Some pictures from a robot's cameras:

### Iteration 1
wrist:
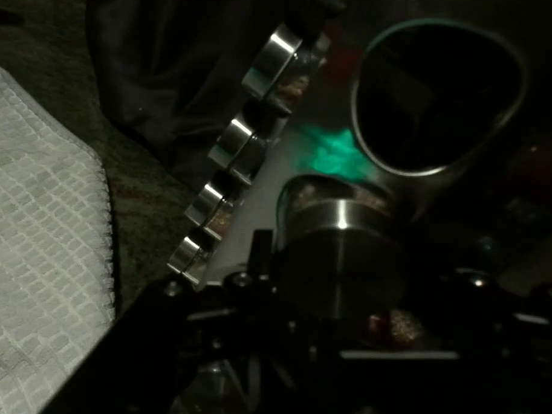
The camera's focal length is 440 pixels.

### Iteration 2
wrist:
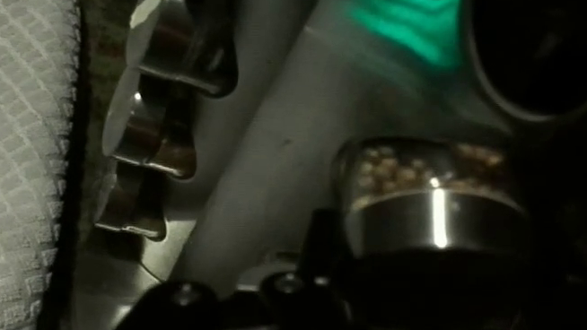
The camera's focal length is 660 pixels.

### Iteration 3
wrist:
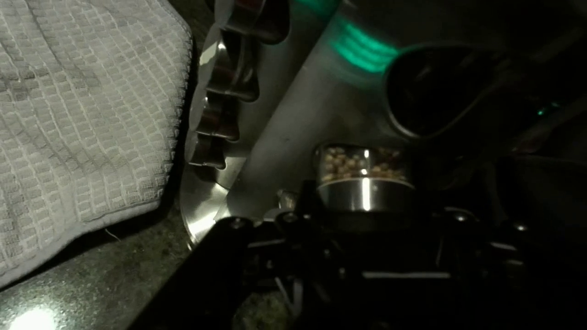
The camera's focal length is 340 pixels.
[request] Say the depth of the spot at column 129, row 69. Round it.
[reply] 0.40 m.
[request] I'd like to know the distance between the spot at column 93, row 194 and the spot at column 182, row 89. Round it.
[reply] 0.15 m.
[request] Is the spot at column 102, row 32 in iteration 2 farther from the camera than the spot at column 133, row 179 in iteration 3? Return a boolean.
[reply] True
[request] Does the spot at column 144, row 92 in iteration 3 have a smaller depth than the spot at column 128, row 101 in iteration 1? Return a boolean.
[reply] True
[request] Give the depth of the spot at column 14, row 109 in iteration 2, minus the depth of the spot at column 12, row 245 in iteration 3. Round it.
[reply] 0.09 m.
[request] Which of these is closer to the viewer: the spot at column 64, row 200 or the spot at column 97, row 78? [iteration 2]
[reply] The spot at column 64, row 200.
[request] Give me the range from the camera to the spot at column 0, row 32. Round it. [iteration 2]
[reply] 0.41 m.
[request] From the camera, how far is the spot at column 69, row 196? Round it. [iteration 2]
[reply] 0.38 m.
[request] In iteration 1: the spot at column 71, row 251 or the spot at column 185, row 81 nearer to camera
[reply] The spot at column 71, row 251.
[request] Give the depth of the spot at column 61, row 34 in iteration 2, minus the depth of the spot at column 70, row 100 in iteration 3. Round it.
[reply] 0.05 m.
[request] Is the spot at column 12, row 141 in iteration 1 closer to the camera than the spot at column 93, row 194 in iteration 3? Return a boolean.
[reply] False
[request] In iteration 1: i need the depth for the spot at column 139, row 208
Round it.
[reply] 0.44 m.
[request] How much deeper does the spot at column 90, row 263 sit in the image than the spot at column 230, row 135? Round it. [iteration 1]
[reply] 0.08 m.
